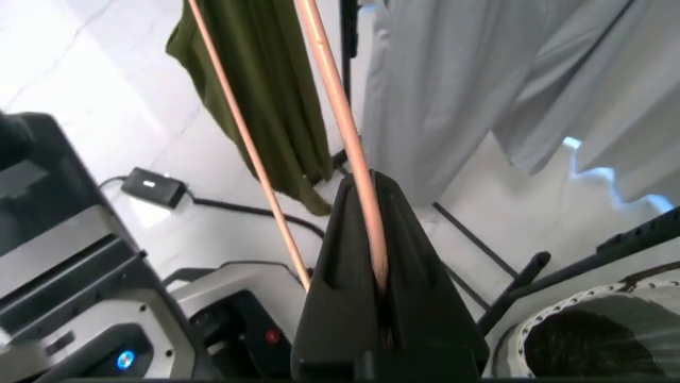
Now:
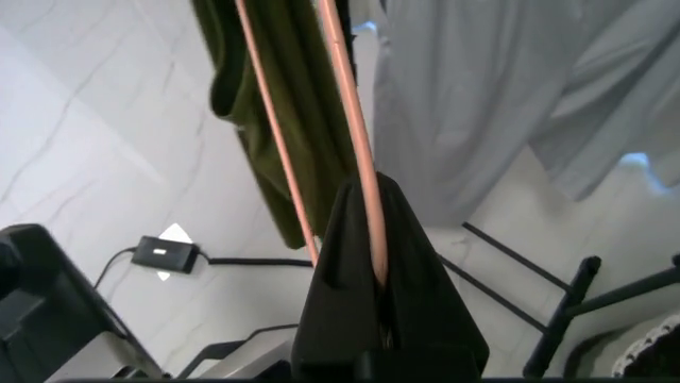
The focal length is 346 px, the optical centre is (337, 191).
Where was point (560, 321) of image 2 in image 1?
[502, 303]
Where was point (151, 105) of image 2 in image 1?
[160, 47]
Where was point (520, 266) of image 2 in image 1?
[478, 250]
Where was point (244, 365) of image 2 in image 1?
[210, 289]
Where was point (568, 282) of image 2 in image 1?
[519, 271]
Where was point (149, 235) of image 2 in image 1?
[141, 167]
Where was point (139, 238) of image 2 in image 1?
[131, 169]
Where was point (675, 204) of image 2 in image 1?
[628, 218]
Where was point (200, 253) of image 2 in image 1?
[186, 192]
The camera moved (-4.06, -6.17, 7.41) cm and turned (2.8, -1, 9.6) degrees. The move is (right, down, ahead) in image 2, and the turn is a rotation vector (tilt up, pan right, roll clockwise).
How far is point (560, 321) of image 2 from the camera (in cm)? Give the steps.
Same point in image 1: (502, 303)
Lens distortion: small
With the camera's turn undone = (502, 303) rotated by (-2.8, 1, -9.6) degrees = (530, 292)
Shift in x = 530 - 560 = -30 px
Pixels from centre = 530 - 337 = 193 px
Depth = (focal length * move right - pixels from centre * move ahead) / shift = (346 * (-4.06) - 193 * 7.41) / (-30) = (-1404.76 - 1430.13) / (-30) = -2834.89 / (-30) = 94.5 cm
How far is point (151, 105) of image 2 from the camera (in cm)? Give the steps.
Same point in image 1: (160, 47)
Lens distortion: small
With the camera's turn undone = (160, 47) rotated by (-2.8, 1, -9.6) degrees = (151, 98)
Shift in y = 98 - 105 = -7 px, too small to triangulate
Depth: about 160.0 cm
